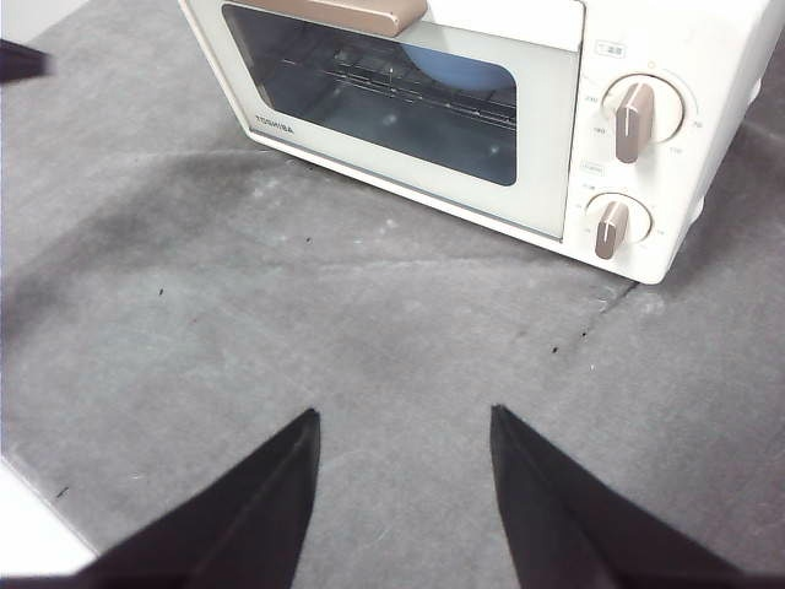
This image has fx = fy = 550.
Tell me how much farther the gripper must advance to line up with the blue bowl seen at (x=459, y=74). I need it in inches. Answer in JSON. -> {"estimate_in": 9.0}
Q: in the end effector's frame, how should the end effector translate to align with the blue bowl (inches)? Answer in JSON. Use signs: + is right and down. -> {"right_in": 1.2, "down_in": -2.9}
